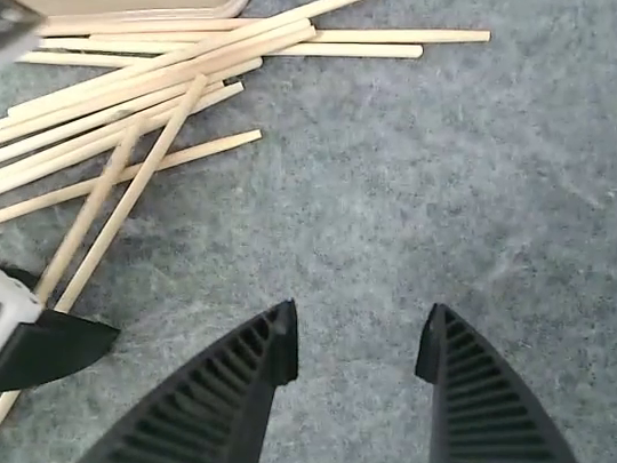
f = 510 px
As the crow flies, the grey bench at (506, 168) to the spot at pixel (506, 337) is 73 mm.
As far as I can tell, the grey bench at (506, 168) is 221 mm from the camera.
From the lens, the spot at pixel (238, 424) is about 92 mm away.
The spot at pixel (206, 440) sits 87 mm from the camera.
The distance between the lens and the spot at pixel (353, 101) is 240 mm.
From the viewpoint of this photo, the spot at pixel (319, 80) is 245 mm away.
